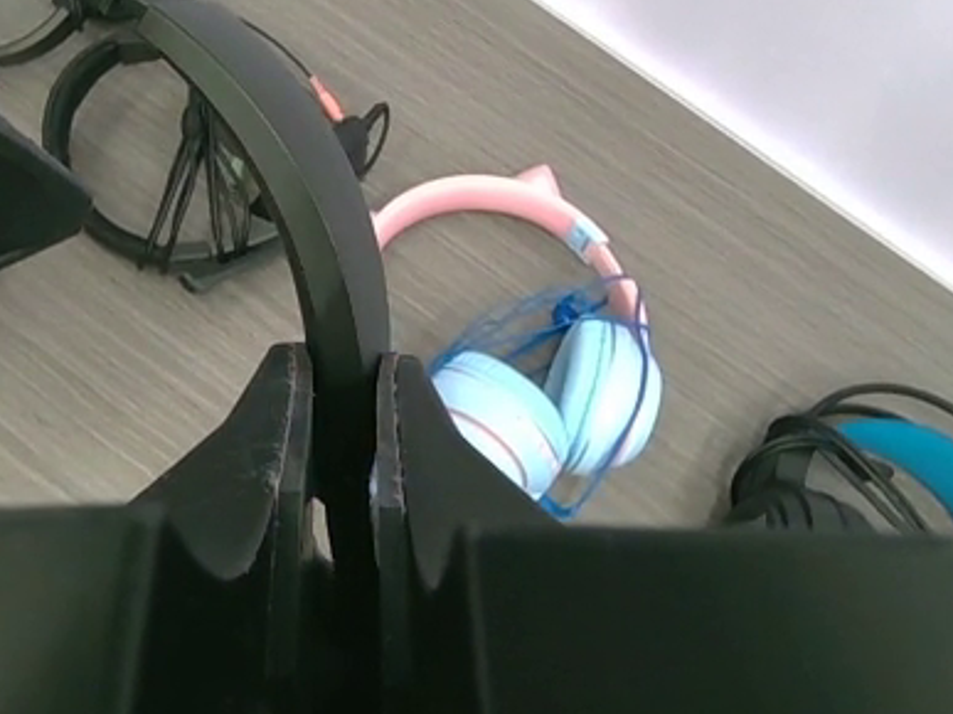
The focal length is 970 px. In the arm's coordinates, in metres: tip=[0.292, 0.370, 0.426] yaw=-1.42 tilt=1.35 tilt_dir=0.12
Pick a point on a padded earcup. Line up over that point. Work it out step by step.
Padded earcup: at (498, 405)
Where the gripper would land: (350, 371)
Error right in the image ≈ 0.125 m
Error up in the image ≈ 0.111 m (measured in the arm's xy plane; from this camera angle, the point appears below the landing spot)
Image right, in the arm's axes = (cos(yaw), sin(yaw)) = (cos(-1.42), sin(-1.42)) = (0.150, -0.989)
Image up, in the arm's axes = (-sin(yaw), cos(yaw)) = (0.989, 0.150)
Move = error right × image right + error up × image up = 0.125 × (0.150, -0.989) + 0.111 × (0.989, 0.150) = (0.129, -0.107) m
New position = tip + move = (0.292, 0.370) + (0.129, -0.107) = (0.421, 0.263) m
Distance to move = √(0.129² + (-0.107)²) = 0.168 m
Lined up before the move (within 0.02 m)? 0.168 ≥ 0.02, so no
